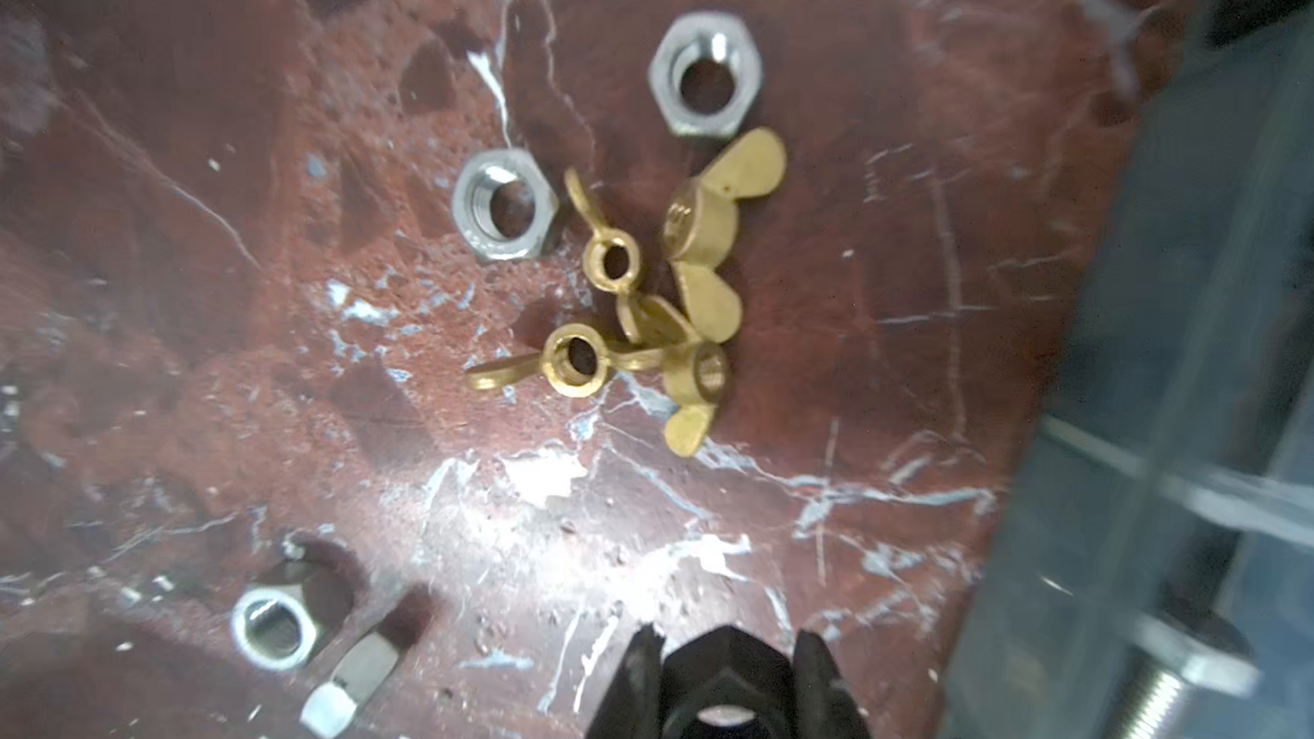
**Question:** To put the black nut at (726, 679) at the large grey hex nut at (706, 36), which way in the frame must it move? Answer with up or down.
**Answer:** up

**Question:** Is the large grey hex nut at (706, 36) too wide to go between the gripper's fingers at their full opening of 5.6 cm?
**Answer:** No

